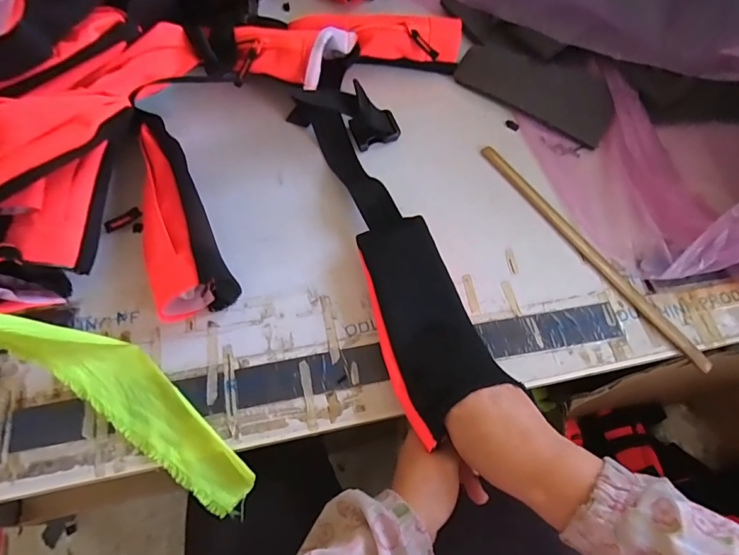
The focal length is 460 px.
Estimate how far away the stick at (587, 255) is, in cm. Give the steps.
Opposite edges: (481, 149), (710, 371)
Actual size ≈ 35.9 cm
Size in the image = √((710 − 481)² + (371 − 149)²) = 319 px
Depth = focal length × actual size ÷ size in the image = 460 × 35.9 ÷ 319 = 51.8 cm
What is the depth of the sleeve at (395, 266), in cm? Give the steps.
Opposite edges: (299, 92), (461, 400)
Actual size ≈ 36.2 cm
Size in the image = √((461 − 299)² + (400 − 92)²) = 348 px
Depth = focal length × actual size ÷ size in the image = 460 × 36.2 ÷ 348 = 47.9 cm
